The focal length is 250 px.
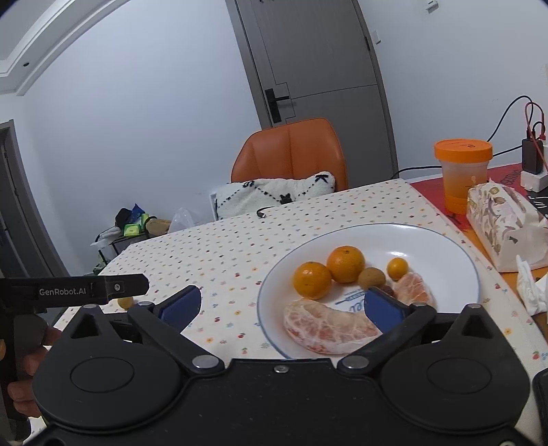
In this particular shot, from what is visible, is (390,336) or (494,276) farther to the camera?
(494,276)

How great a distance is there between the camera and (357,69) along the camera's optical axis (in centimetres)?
141.6

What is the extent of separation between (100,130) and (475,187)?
2.28 meters

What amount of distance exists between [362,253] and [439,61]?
3.433ft

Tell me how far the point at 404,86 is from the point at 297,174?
0.89 m

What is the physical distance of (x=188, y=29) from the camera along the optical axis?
1.30 metres

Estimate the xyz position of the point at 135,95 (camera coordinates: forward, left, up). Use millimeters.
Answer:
(1488, 1081, 972)

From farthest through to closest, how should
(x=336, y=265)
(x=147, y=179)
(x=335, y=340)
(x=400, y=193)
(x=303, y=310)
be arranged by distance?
1. (x=147, y=179)
2. (x=400, y=193)
3. (x=336, y=265)
4. (x=303, y=310)
5. (x=335, y=340)

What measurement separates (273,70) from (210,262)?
4.878 ft

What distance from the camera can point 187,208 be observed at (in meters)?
1.83

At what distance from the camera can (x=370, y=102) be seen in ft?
4.94

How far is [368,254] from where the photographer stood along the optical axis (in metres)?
0.28

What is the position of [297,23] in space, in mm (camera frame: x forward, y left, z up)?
(1294, -102, 1332)

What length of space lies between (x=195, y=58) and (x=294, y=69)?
68.1cm

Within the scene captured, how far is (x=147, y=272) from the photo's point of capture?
0.43 meters

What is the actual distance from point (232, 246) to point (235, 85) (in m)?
1.45

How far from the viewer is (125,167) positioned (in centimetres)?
170.9

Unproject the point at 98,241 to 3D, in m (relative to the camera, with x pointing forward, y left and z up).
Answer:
(1.701, 1.498, -0.116)

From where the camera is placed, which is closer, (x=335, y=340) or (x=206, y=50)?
(x=335, y=340)

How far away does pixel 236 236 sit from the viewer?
47.6cm

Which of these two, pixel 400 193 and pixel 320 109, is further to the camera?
pixel 320 109

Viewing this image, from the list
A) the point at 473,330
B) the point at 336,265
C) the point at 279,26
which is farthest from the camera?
the point at 279,26

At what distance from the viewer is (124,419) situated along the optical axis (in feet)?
0.10
